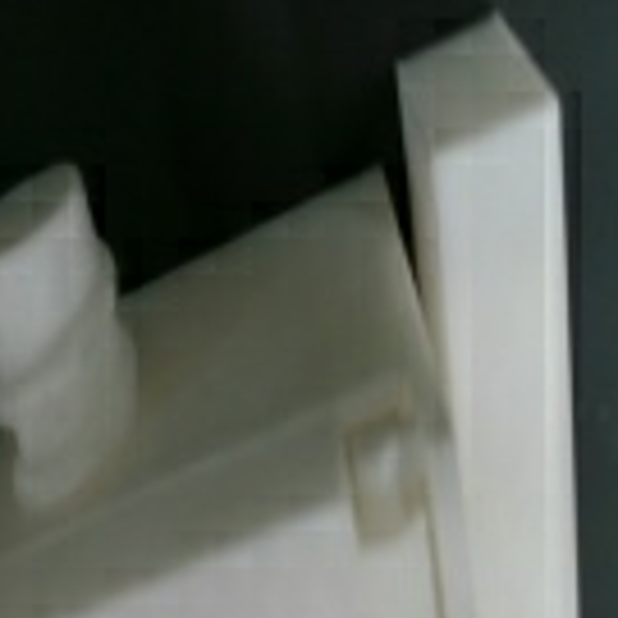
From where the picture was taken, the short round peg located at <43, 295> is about 11.1 centimeters away.
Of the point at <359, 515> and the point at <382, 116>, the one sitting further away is the point at <382, 116>.
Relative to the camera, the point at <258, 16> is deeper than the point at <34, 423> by 2.8 centimeters.
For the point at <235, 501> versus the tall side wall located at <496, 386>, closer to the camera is the point at <235, 501>.
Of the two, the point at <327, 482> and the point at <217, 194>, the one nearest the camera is the point at <327, 482>.
